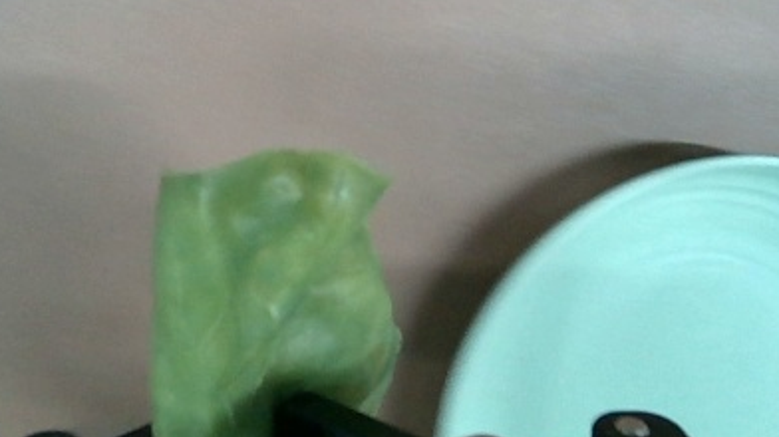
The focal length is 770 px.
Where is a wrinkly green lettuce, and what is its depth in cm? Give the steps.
Pixel: (271, 294)
Opposite edges: (154, 366), (392, 366)
Size in pixels = 392 − 154 = 238 px
Physical size ≈ 4.1 cm
Depth = focal length × physical size ÷ size in pixels = 770 × 4.1 ÷ 238 = 13.3 cm
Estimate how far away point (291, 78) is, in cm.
25.4
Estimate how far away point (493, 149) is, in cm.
26.5
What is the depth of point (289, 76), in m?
0.25
